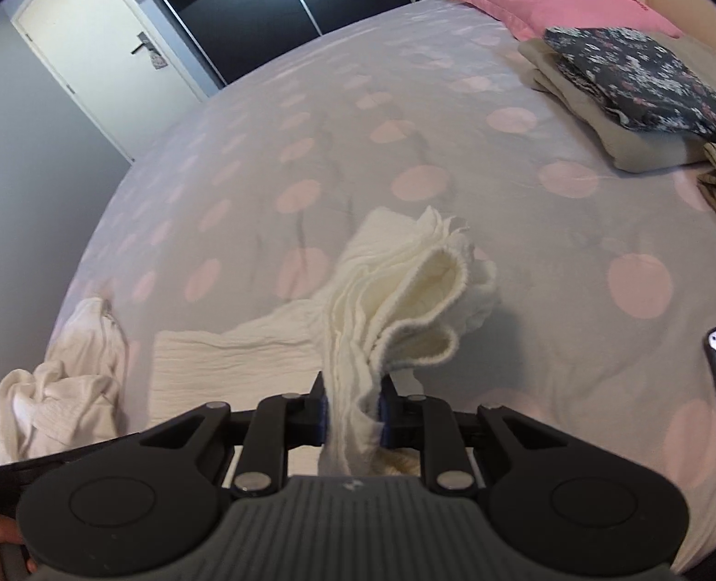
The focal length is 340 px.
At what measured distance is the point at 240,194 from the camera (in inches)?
22.62

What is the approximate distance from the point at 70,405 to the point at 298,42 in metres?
2.431

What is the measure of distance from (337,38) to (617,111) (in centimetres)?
114.3

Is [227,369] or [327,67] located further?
[327,67]

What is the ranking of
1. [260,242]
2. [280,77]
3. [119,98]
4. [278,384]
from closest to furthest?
1. [278,384]
2. [260,242]
3. [280,77]
4. [119,98]

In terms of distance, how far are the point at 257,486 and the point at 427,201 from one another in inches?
14.69

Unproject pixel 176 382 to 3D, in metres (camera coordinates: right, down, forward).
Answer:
(-0.194, 0.097, 0.324)

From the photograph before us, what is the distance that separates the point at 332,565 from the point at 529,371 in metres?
0.248

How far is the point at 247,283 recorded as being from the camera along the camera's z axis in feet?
1.392

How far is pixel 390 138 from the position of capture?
1.626ft

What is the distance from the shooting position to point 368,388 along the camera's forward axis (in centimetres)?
11.4

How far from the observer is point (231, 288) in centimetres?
43.1

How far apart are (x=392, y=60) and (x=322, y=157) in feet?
1.353

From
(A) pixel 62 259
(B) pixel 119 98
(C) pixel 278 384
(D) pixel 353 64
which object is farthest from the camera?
(B) pixel 119 98

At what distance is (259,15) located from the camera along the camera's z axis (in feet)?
5.555

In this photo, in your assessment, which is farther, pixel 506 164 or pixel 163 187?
pixel 163 187

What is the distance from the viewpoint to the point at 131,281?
0.589 m

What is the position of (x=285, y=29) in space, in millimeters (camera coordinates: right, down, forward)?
(-484, -1774, 1806)

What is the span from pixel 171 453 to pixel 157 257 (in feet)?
2.098

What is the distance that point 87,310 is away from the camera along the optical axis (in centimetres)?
54.2

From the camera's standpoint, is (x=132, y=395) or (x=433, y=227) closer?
(x=433, y=227)

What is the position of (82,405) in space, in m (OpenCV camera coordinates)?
(-0.396, 0.162, 0.358)

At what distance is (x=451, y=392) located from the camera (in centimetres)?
25.8
